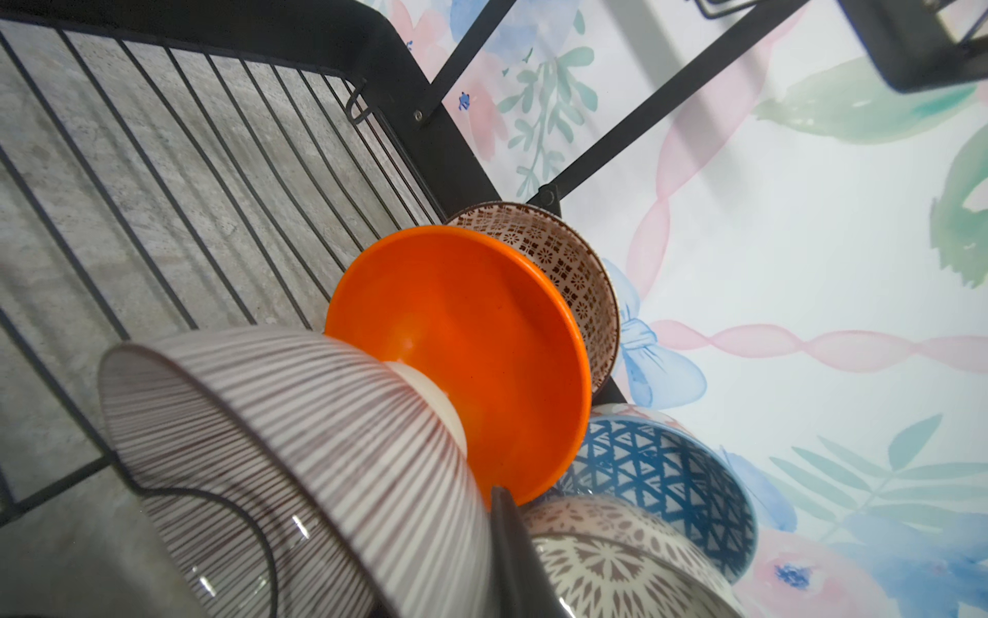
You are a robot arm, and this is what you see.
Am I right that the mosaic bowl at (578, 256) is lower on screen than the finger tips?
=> no
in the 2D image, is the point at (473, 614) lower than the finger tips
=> yes
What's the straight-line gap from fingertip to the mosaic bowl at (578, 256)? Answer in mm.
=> 108
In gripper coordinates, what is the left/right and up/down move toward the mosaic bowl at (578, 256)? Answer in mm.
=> right by 52, up by 37
